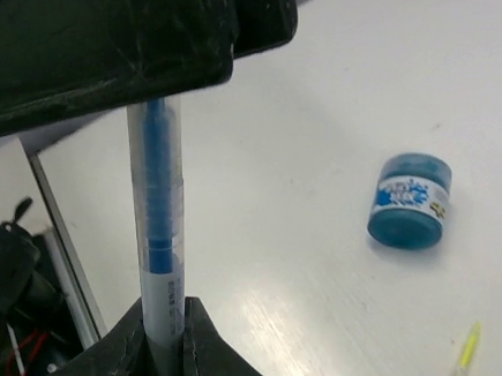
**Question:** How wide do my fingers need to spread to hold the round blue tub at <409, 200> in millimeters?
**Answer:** 66 millimeters or so.

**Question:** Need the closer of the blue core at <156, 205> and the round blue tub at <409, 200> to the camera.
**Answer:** The blue core, it seems.

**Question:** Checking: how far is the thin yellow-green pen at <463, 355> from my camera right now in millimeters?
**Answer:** Roughly 383 millimeters from the viewpoint.

